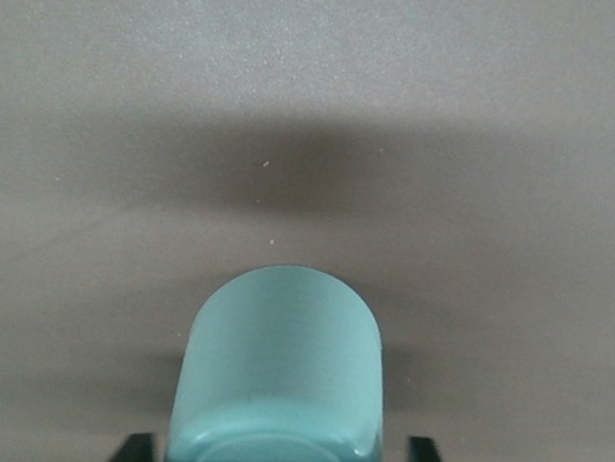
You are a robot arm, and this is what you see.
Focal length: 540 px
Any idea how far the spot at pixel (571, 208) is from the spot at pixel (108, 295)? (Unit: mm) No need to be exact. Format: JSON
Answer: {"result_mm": 172}
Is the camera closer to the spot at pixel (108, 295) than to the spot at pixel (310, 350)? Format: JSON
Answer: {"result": false}
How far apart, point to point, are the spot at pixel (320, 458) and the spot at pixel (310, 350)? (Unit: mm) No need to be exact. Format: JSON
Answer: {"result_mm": 31}
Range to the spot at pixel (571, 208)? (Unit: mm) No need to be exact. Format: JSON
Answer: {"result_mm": 190}
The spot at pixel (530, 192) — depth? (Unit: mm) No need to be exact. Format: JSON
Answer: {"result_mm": 188}
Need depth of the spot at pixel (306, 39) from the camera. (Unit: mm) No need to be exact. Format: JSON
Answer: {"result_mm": 178}
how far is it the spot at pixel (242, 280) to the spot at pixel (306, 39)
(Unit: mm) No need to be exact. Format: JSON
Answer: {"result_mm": 85}
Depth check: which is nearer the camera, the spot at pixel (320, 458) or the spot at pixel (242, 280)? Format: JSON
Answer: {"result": "spot at pixel (320, 458)"}
